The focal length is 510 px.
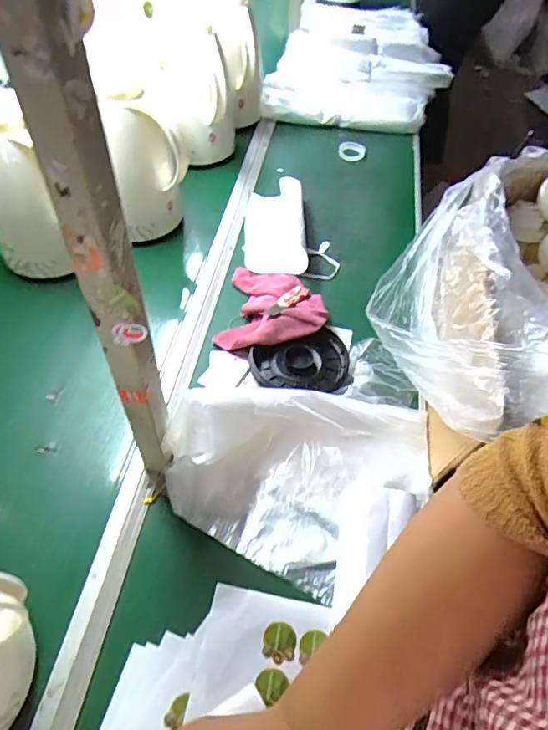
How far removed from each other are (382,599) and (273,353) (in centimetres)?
47.8

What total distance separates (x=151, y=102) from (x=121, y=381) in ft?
2.602

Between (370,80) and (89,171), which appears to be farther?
(370,80)

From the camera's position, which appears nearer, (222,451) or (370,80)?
(222,451)

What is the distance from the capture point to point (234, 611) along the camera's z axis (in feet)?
1.774

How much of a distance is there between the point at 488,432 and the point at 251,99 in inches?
37.55

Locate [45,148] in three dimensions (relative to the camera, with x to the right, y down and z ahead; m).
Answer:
(-0.135, -0.128, 0.298)

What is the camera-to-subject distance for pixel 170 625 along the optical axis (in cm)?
53.1

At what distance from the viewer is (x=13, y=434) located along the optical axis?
0.670 m

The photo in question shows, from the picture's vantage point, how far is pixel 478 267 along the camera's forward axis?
662 millimetres

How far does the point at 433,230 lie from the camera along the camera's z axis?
0.859 meters

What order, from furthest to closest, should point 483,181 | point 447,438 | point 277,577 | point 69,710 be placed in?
point 483,181 → point 447,438 → point 277,577 → point 69,710

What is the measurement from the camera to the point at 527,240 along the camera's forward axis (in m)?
0.884

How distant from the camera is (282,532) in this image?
1.956ft

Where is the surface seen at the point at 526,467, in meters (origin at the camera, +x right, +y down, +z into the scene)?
(0.146, 0.059, 0.294)

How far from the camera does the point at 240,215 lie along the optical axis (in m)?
0.998

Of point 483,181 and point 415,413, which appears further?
point 483,181

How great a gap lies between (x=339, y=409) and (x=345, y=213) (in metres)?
0.478

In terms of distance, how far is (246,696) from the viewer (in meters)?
0.486

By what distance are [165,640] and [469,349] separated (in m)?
0.450

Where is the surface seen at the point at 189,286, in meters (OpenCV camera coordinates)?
(-0.171, -0.159, 1.022)

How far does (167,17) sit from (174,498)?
1081 millimetres

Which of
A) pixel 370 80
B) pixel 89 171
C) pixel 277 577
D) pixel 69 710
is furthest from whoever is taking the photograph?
pixel 370 80
